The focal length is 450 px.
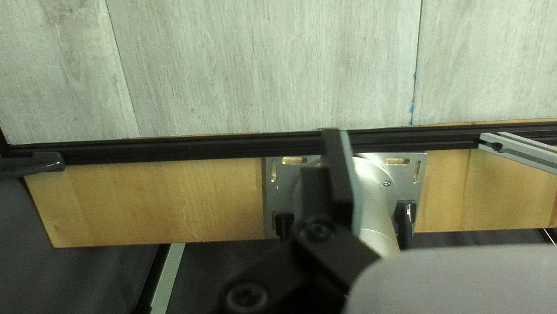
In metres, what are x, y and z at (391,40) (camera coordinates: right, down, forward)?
(0.114, -0.118, 0.452)

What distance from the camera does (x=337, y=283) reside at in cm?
9.4

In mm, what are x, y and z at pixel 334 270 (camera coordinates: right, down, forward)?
(12, 24, 96)

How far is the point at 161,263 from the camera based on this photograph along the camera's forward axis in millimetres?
836

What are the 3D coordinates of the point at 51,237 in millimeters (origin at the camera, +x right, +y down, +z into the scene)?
(-300, 107, 607)

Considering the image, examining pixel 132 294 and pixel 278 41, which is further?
pixel 132 294

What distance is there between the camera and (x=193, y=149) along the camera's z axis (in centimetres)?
51.4

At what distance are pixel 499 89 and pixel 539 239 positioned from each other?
9.85 inches

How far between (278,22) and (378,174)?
19.8 cm

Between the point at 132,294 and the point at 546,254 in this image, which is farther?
the point at 132,294

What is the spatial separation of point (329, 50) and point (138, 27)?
0.20 metres

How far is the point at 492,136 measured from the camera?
18.78 inches

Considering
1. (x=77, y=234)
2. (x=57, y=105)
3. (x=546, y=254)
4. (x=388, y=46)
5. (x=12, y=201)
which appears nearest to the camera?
(x=546, y=254)

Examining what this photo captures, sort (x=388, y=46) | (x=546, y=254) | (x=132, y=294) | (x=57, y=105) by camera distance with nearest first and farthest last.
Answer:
(x=546, y=254) < (x=388, y=46) < (x=57, y=105) < (x=132, y=294)

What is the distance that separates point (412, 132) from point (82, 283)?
0.50m

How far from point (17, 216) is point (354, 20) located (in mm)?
460

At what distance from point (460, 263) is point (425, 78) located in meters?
0.42

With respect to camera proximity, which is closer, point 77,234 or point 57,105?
point 57,105

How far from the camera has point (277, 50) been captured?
1.519ft

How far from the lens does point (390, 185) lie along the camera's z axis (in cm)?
53.7

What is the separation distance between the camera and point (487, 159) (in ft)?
1.70

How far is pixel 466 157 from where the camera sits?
519 millimetres

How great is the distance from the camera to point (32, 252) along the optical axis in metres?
0.57
